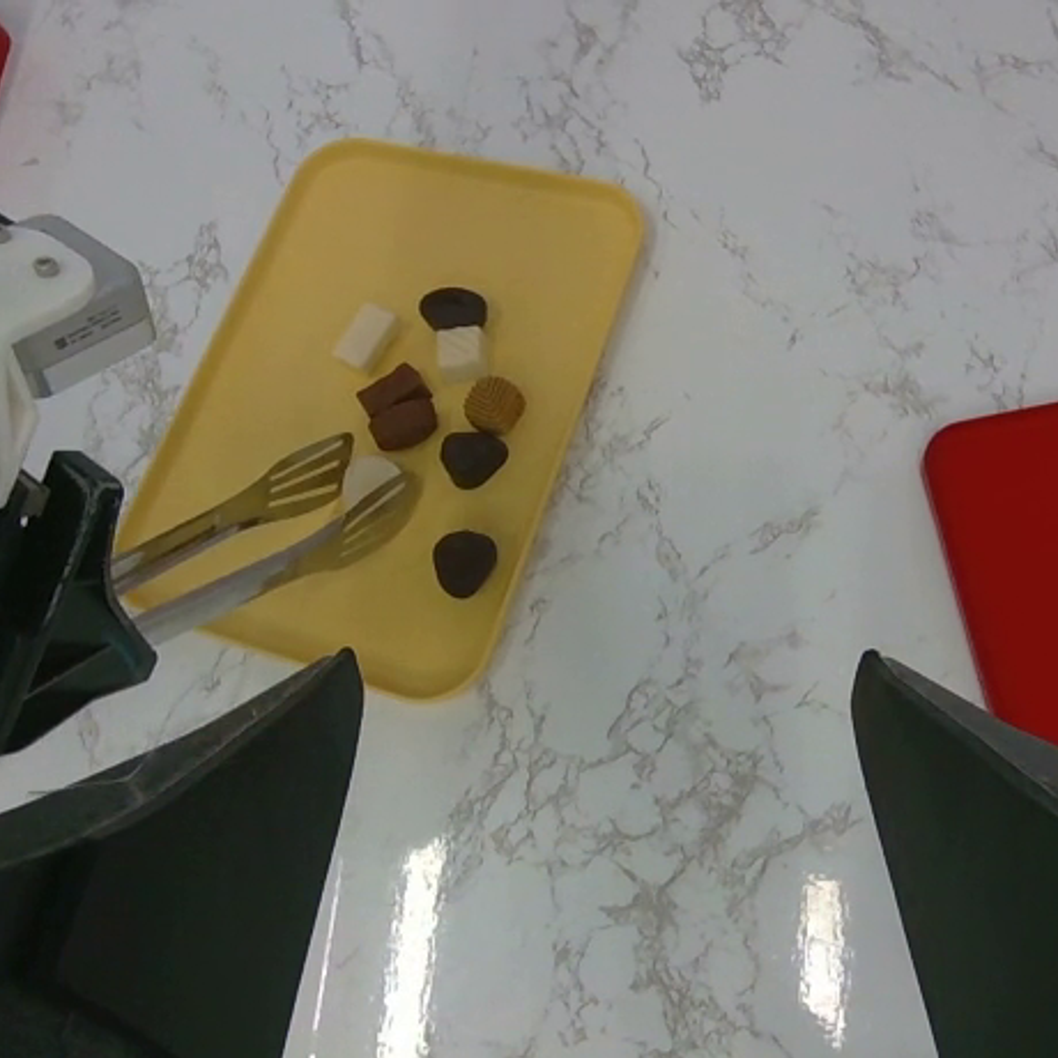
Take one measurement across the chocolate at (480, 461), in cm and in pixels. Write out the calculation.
Physical size ≈ 3.2 cm
Opposite edges: (442, 461), (504, 461)
Apparent size = 504 - 442 = 62 px
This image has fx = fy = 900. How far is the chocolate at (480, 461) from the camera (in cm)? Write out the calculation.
Depth = focal length · physical size / apparent size = 900 · 3.2 / 62 = 46.5 cm
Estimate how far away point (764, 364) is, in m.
0.472
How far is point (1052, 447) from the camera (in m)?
0.430
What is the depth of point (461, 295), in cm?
48.5
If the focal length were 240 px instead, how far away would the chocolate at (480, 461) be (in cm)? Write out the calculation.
Depth = focal length · physical size / apparent size = 240 · 3.2 / 62 = 12.4 cm
